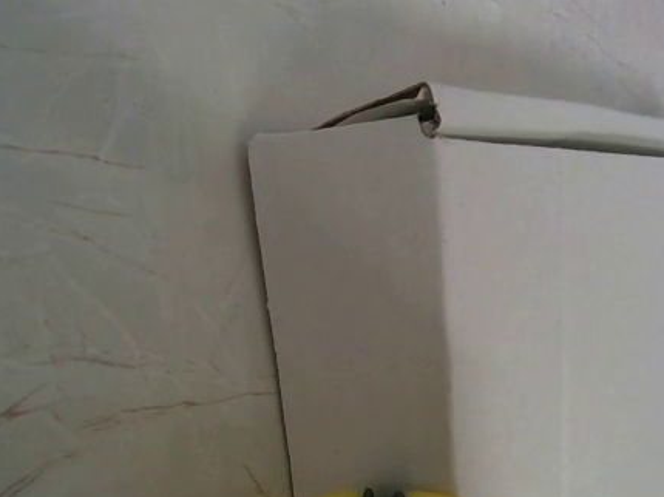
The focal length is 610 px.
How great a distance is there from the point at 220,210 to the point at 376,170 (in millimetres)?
24

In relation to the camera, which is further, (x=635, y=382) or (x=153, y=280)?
(x=635, y=382)

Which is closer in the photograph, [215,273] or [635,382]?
[215,273]

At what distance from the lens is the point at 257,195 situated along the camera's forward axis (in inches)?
3.64

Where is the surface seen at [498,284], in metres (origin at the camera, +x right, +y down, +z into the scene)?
(0.026, 0.006, 0.092)

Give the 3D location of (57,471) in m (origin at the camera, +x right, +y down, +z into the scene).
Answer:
(-0.034, 0.028, 0.077)

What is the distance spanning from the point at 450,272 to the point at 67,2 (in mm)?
60

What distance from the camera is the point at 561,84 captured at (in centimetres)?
14.8

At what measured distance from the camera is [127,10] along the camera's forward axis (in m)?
0.084

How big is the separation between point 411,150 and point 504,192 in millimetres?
18

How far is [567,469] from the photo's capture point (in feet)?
0.345

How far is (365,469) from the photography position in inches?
3.66

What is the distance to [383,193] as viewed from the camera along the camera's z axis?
0.087m

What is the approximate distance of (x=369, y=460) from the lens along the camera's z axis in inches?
3.64

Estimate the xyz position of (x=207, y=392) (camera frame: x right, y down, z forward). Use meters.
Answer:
(-0.018, 0.021, 0.089)

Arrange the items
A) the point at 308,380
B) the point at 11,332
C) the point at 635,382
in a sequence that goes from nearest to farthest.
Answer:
the point at 11,332 → the point at 308,380 → the point at 635,382

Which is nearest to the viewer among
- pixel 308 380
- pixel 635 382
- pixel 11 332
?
pixel 11 332

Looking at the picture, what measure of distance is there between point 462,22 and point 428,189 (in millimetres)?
57

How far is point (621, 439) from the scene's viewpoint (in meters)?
0.117

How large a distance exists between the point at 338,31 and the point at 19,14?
4.9 cm

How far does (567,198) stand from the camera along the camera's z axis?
0.337ft
